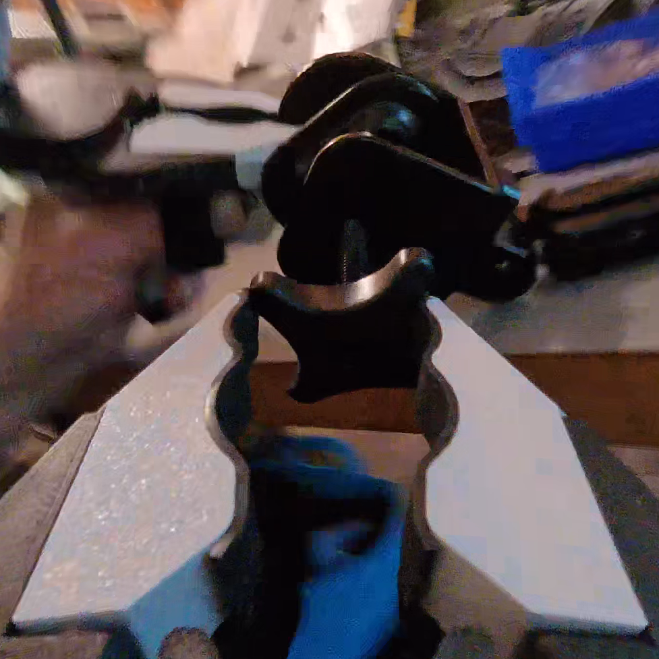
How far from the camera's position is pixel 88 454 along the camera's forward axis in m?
0.08

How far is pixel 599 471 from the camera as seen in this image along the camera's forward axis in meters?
0.08

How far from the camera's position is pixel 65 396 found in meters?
0.29

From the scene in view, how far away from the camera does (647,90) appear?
1.277 feet

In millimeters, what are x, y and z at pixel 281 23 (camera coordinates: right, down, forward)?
(-62, -403, 738)

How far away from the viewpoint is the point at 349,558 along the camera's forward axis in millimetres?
832

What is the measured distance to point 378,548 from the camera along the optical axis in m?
0.85

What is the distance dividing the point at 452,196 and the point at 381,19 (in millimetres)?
558

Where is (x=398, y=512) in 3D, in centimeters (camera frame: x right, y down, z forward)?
(11.6, 30.8, 89.2)

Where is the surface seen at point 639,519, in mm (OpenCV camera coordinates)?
(42, 26, 73)

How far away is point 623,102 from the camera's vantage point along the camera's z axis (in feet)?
1.31

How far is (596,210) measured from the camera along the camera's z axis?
0.666 feet

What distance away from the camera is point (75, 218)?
234mm
